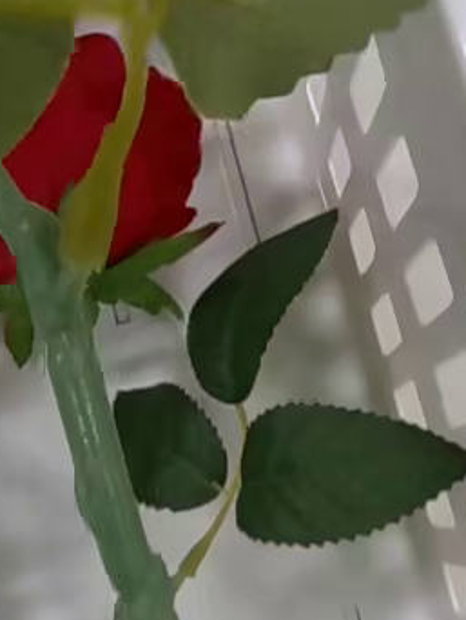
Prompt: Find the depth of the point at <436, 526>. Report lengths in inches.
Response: 8.1 in

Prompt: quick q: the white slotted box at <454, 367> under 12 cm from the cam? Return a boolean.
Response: false

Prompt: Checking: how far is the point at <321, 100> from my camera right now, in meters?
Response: 0.230 m

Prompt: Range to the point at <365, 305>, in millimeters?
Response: 225 mm

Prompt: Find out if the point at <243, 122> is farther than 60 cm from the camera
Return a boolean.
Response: false

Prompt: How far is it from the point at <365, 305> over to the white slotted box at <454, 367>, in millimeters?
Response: 57 mm

